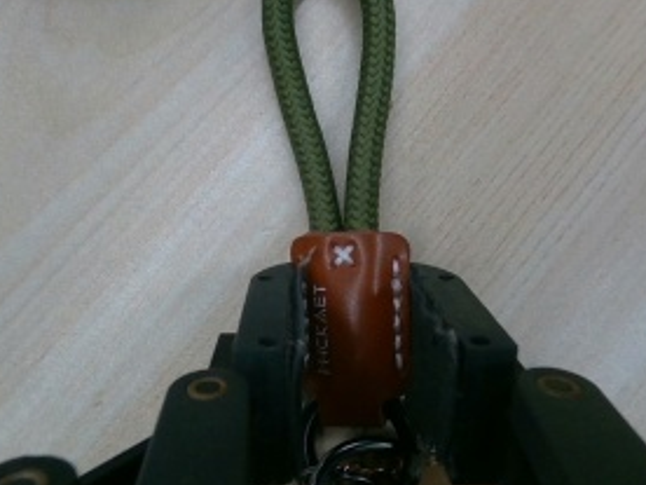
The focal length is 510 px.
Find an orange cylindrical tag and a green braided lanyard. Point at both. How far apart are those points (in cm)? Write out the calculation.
Orange cylindrical tag: pixel (354, 263), depth ≈ 8.8 cm
Green braided lanyard: pixel (363, 181), depth ≈ 10.9 cm
Offset across the image ≈ 1.8 cm
Depth offset = 10.9 - 8.8 = 2.1 cm
Distance = sqrt(offset across the image^2 + depth offset^2) = sqrt(1.8^2 + 2.1^2) = 2.8 cm
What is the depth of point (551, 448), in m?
0.056
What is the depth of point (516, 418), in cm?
6.4
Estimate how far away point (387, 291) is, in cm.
8.8
